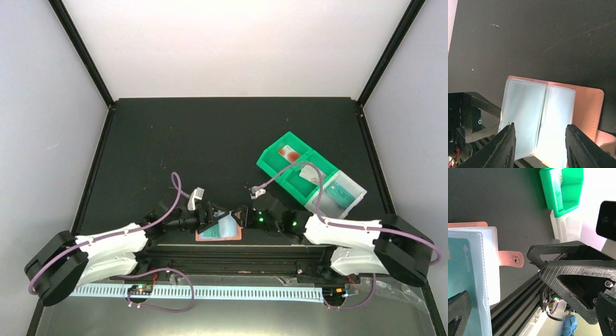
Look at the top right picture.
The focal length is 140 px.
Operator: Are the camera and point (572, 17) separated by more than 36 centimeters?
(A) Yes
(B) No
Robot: B
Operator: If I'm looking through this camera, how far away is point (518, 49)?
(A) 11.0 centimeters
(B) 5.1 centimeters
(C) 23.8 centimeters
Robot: C
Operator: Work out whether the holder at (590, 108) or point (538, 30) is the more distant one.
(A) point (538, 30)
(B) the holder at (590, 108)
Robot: A
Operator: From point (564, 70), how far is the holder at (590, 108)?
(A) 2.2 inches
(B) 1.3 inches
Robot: A
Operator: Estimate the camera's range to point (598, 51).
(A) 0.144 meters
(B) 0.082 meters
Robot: A
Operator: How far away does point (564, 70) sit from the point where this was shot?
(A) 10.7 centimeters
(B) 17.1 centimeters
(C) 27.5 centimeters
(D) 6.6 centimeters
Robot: B
